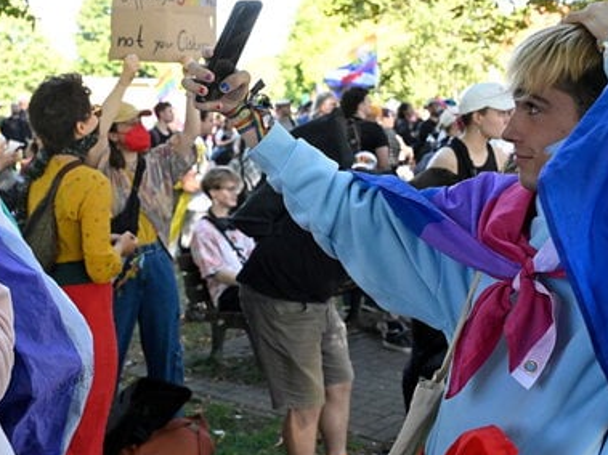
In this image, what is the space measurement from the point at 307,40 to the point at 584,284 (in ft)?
130

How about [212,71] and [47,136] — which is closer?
[212,71]

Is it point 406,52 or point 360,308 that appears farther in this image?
point 406,52

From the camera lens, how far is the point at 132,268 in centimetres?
455

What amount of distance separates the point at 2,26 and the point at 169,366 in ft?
171

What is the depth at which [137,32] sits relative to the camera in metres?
3.80

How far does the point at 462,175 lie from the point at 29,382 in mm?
3344

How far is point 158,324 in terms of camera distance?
15.9 ft

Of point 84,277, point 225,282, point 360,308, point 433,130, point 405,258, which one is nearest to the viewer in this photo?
point 405,258

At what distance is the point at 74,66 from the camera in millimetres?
62344

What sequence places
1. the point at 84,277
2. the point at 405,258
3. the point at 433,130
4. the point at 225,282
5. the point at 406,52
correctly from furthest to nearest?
the point at 406,52, the point at 433,130, the point at 225,282, the point at 84,277, the point at 405,258

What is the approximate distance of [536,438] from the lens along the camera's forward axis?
6.10 ft

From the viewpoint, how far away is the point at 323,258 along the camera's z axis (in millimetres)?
4132

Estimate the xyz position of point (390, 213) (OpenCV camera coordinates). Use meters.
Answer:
(0.22, -0.03, 2.28)

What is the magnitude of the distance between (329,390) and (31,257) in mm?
2682

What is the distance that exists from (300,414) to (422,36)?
1250 inches

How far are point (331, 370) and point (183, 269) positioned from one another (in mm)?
3041

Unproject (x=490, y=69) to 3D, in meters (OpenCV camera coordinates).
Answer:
(7.29, -6.23, 36.20)

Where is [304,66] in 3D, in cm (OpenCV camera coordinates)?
(-4, -726, 4056)

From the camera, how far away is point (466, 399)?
2.00 metres

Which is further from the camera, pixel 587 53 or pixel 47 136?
pixel 47 136

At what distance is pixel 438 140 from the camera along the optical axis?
46.4ft

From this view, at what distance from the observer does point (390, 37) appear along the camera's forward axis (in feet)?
115
